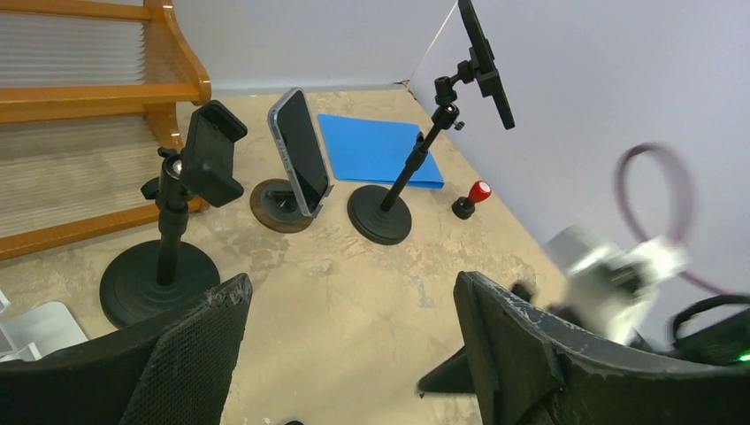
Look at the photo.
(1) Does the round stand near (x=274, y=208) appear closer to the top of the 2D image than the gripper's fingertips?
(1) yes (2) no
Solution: 1
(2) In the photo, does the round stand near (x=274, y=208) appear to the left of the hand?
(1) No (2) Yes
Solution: 2
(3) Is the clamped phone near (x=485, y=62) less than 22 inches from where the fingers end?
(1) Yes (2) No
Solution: 1
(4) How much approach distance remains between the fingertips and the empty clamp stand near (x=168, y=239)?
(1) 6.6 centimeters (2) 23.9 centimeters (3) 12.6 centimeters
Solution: 3
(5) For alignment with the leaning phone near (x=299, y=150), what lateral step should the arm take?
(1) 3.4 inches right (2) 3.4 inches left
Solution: 2
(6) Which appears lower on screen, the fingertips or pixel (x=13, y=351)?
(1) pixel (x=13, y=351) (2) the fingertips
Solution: 1
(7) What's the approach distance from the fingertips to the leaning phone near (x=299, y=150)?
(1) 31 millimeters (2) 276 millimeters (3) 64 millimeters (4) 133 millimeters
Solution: 2
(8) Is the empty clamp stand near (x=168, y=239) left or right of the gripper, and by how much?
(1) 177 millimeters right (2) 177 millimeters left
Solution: 2
